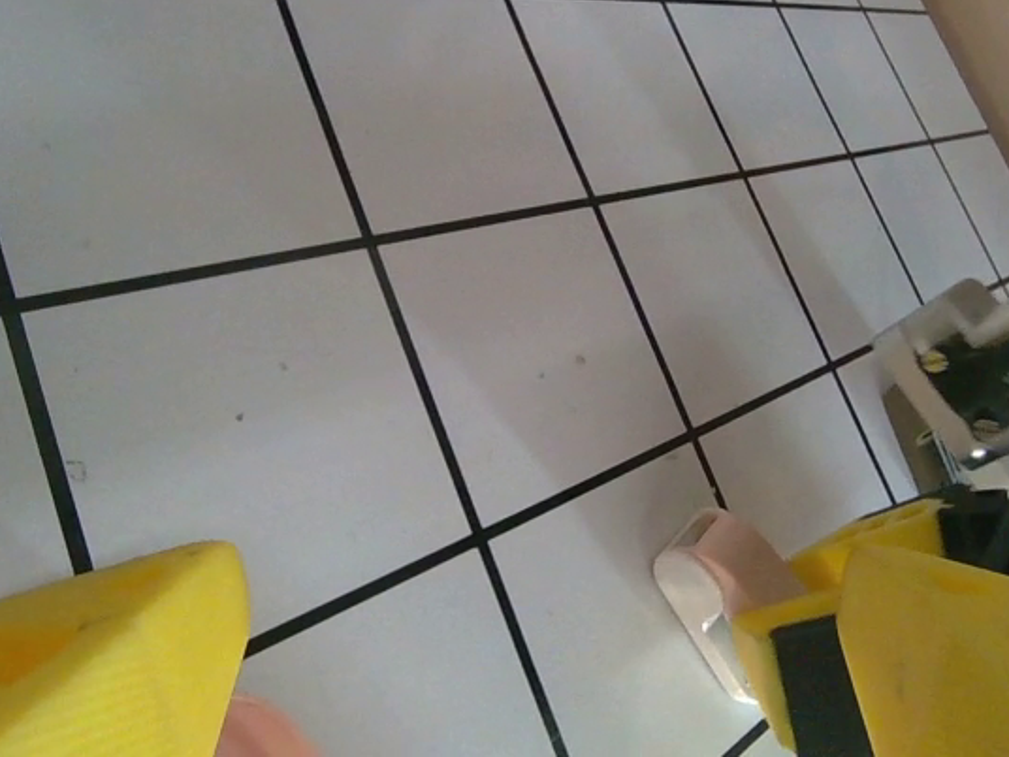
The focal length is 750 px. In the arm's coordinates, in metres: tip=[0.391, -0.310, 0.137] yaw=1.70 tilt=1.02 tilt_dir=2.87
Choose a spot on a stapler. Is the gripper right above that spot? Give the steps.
Stapler: at (716, 579)
Spot straight below the gripper: (280, 620)
Gap right in the image ≈ 0.127 m
Gap up in the image ≈ 0.014 m
Image right, in the arm's axes = (cos(yaw), sin(yaw)) = (cos(1.70), sin(1.70)) = (-0.129, 0.992)
Image up, in the arm's axes = (-sin(yaw), cos(yaw)) = (-0.992, -0.129)
Move = gap right × image right + gap up × image up = 0.127 × (-0.129, 0.992) + 0.014 × (-0.992, -0.129) = (-0.030, 0.124) m
Target = tip + move = (0.391, -0.310) + (-0.030, 0.124) = (0.361, -0.186) m
Length of the move = √((-0.030)² + 0.124²) = 0.128 m
Lined up (within 0.02 m)? 0.128 ≥ 0.02, so no
